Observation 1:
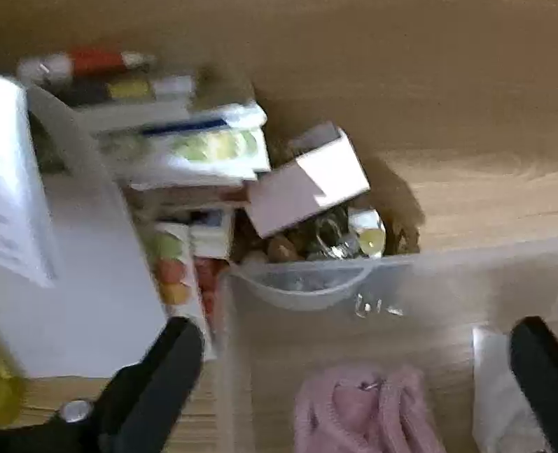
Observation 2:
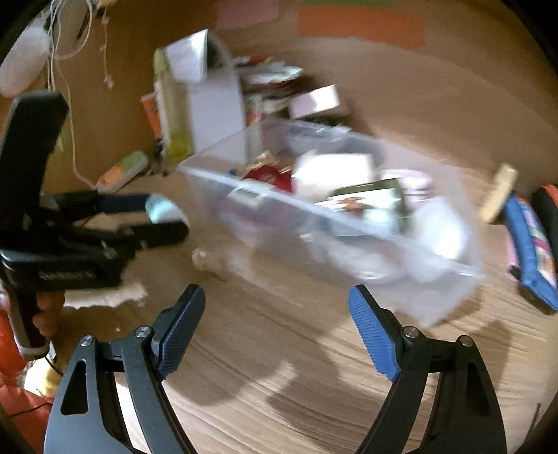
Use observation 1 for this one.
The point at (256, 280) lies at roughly 23.6 cm from the camera.
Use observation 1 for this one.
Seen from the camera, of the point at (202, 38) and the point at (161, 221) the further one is the point at (202, 38).
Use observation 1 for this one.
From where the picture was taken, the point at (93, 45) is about 24.3 cm away.
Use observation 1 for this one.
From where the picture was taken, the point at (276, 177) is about 24.0 cm away.
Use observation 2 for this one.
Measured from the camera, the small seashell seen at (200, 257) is 18.9 cm away.
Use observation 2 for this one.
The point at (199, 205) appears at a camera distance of 21.5 cm.
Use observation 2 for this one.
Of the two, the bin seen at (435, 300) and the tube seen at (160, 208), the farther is the tube.
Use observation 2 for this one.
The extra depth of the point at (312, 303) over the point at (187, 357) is 3.3 cm.
